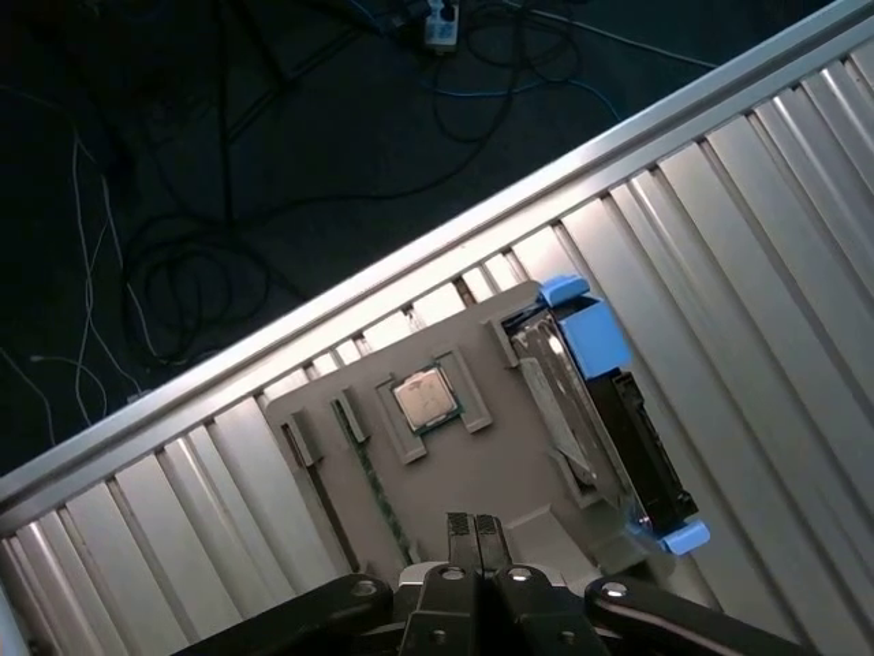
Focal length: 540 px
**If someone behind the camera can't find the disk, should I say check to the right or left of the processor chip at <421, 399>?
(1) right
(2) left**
1

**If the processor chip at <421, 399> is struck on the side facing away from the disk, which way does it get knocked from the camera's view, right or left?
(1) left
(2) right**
2

